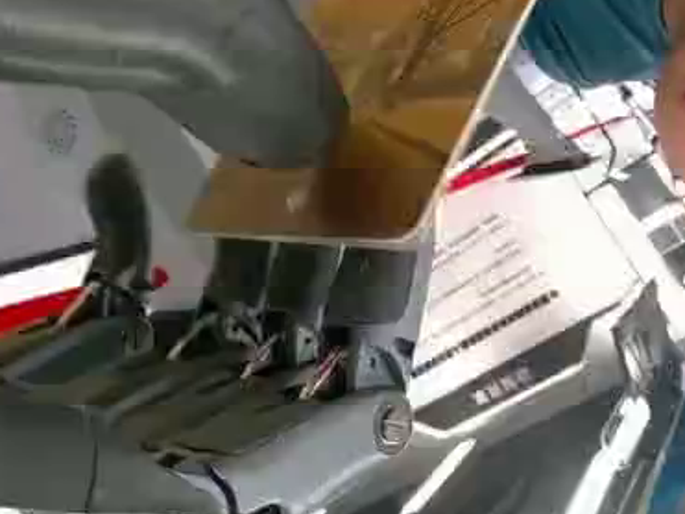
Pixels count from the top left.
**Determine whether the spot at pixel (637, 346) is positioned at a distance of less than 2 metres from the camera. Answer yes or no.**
No.

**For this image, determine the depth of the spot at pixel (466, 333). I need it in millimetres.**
6746 millimetres.

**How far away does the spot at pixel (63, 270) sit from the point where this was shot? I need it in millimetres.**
3579 millimetres.

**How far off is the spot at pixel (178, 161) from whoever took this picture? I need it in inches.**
60.5 inches.

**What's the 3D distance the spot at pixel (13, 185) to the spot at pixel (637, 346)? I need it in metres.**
3.729 metres.

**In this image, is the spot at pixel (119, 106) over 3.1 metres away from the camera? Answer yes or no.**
No.

